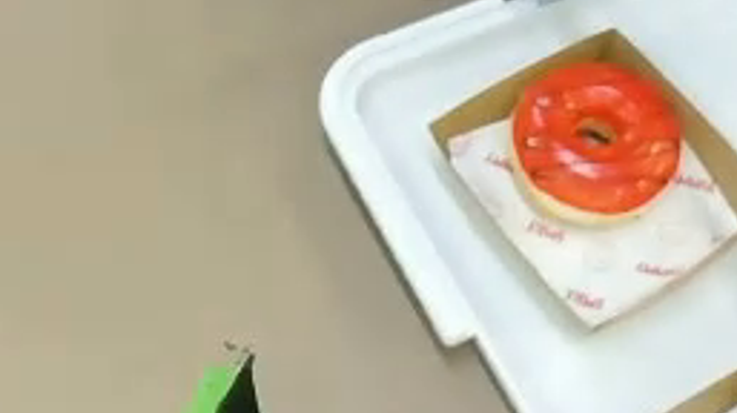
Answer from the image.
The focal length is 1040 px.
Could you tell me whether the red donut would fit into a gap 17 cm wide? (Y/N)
Y
